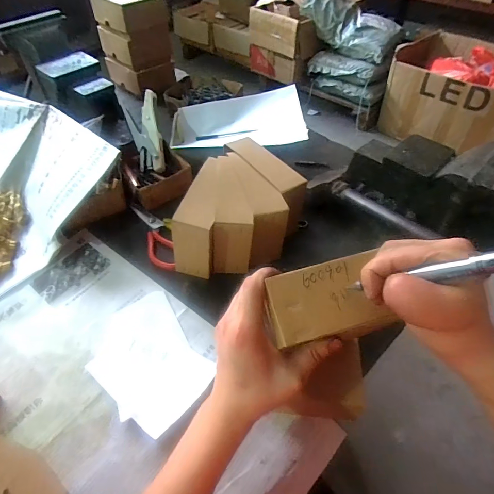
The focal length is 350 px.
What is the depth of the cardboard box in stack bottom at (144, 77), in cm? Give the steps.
Edges: (109, 76), (175, 81)
Physical span ≈ 18.2 cm
Apparent span = √((175 − 109)² + (81 − 76)²) = 66 px
Distance from the camera = focal length × physical span ÷ apparent span = 350 × 18.2 ÷ 66 = 96.5 cm
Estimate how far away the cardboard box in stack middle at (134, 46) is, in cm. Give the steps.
Edges: (101, 47), (171, 47)
Physical span ≈ 18.3 cm
Apparent span = 171 − 101 = 70 px
Distance from the camera = focal length × physical span ÷ apparent span = 350 × 18.3 ÷ 70 = 91.5 cm
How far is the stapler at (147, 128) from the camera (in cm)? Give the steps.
Edges: (115, 87), (143, 170)
Physical span ≈ 17.9 cm
Apparent span = √((143 − 115)² + (170 − 87)²) = 88 px
Distance from the camera = focal length × physical span ÷ apparent span = 350 × 17.9 ÷ 88 = 71.2 cm
